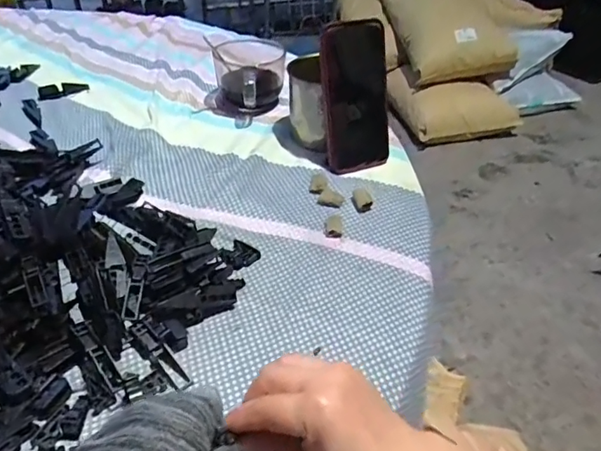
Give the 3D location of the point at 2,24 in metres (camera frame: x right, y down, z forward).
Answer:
(-0.556, -0.375, 0.927)

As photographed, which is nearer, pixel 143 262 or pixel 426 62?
pixel 143 262

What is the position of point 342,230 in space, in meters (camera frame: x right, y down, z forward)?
(0.041, 0.005, 0.487)

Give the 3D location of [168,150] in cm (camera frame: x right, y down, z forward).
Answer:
(-15.9, -8.9, 59.4)

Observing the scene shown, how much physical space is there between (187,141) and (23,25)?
22.29 inches

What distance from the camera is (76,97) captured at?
704 millimetres

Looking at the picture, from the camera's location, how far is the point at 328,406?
26.8cm

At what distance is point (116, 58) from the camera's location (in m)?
0.821

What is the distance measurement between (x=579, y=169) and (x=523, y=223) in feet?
2.185

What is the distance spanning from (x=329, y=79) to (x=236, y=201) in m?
0.165

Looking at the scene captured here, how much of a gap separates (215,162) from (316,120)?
133mm

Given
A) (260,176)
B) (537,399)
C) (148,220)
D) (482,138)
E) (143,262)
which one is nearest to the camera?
(143,262)

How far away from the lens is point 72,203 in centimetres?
46.5

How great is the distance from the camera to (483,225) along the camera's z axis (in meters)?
1.713

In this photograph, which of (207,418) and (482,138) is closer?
(207,418)

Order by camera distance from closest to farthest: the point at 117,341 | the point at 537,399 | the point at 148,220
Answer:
the point at 117,341
the point at 148,220
the point at 537,399

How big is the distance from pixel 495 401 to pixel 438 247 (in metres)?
0.655

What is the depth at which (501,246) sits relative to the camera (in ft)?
5.441

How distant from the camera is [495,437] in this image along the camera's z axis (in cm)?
106.5

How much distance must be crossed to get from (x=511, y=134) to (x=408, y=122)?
495mm

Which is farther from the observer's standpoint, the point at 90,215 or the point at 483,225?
the point at 483,225

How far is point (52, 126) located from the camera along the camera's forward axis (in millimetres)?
637

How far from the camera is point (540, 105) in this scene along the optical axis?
2.379 meters
